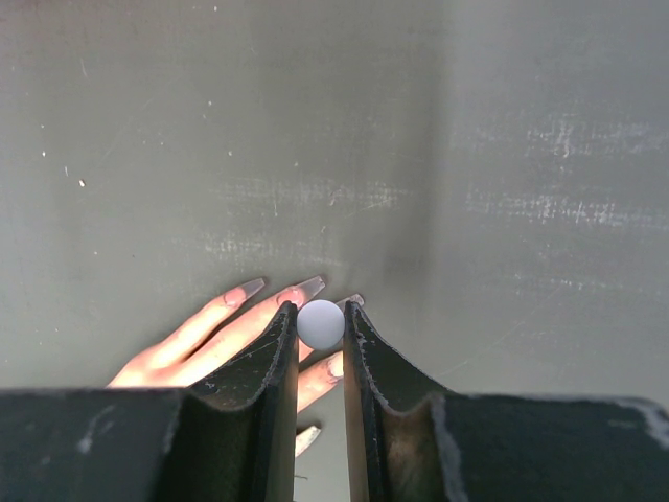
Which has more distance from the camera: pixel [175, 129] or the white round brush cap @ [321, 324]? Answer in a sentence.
It's pixel [175, 129].

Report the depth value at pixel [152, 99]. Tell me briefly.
Roughly 19.1 centimetres.

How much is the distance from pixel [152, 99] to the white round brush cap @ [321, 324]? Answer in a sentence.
I'd say 14.1 centimetres.

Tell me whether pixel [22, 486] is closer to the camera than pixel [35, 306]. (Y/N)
Y.

